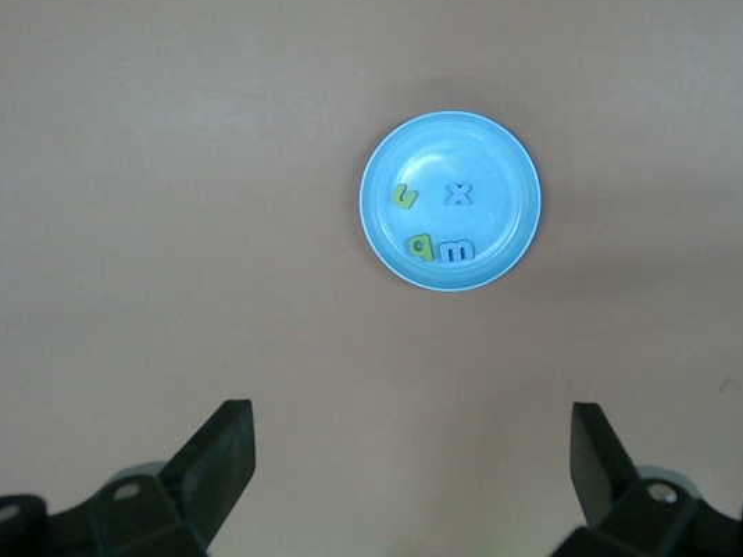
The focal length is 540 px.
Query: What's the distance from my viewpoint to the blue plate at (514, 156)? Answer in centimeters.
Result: 59.8
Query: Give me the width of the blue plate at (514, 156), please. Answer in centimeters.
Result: 20.1
